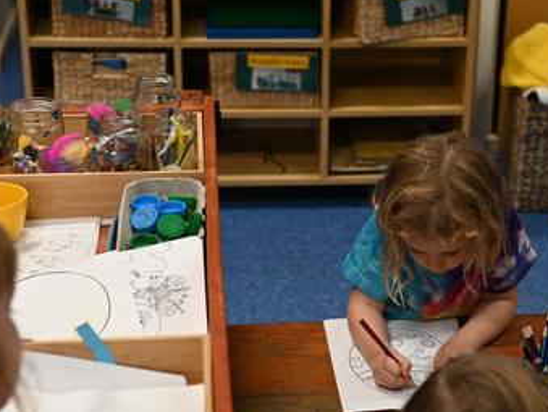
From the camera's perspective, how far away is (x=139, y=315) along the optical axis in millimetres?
1797

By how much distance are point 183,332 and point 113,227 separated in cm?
43

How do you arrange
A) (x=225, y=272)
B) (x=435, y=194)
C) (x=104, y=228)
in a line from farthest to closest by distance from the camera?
(x=225, y=272)
(x=104, y=228)
(x=435, y=194)

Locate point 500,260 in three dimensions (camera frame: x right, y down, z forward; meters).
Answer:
(0.37, 0.09, 1.95)

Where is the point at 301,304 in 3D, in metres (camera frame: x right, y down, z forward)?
(0.08, 0.28, 3.40)

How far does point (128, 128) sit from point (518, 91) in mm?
2040

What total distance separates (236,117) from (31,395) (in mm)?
2674

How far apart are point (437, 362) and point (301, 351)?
8.8 inches

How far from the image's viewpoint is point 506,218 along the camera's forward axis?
1.90 metres

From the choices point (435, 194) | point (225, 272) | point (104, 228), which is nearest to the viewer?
point (435, 194)

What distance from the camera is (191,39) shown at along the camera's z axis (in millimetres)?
3848

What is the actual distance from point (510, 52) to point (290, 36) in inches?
29.7

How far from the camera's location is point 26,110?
237 cm

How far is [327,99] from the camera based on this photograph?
12.9 ft

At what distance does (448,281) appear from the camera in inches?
77.4

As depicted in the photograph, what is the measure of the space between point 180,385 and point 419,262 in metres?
0.48

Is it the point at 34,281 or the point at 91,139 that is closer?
the point at 34,281

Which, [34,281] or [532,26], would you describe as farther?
[532,26]

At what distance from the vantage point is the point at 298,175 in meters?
4.04

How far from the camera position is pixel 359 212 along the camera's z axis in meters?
4.04

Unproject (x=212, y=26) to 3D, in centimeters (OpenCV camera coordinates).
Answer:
(-20, -58, 386)

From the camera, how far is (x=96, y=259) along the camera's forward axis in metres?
1.97

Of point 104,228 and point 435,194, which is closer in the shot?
point 435,194
